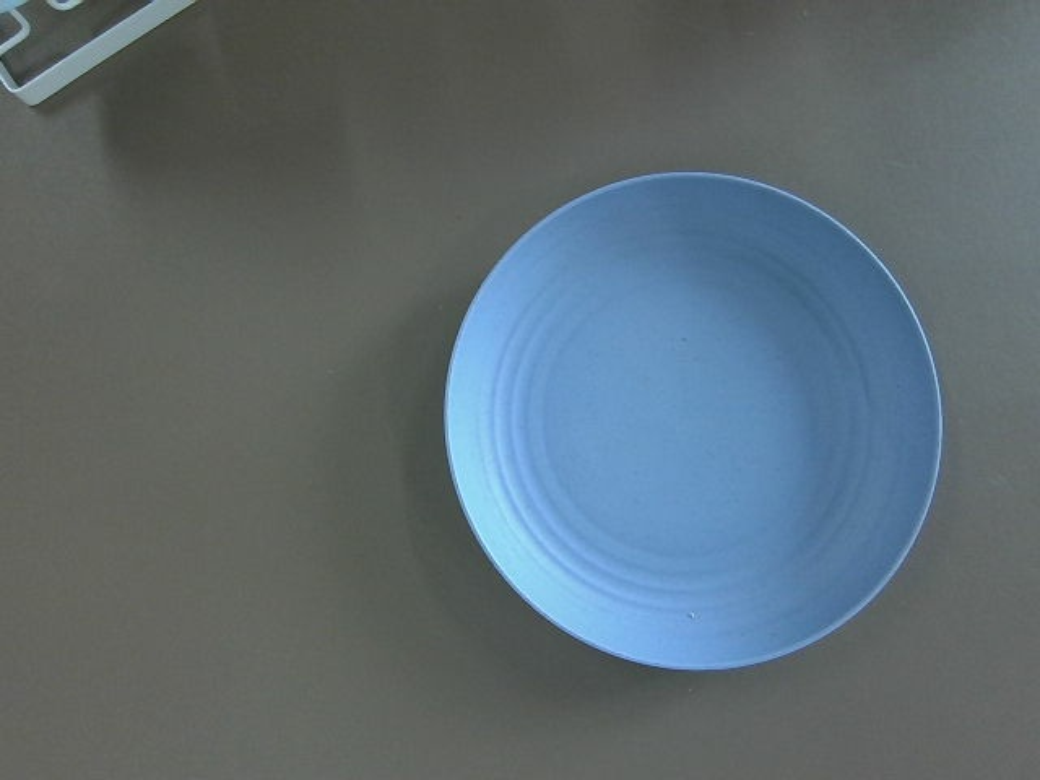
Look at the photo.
Q: Planning a pinch grasp on the plate: how wide is it in centimetres?
A: 23.0 centimetres wide.
Q: What's the distance to the plate from the camera position in centimetres?
A: Somewhere near 36.8 centimetres.
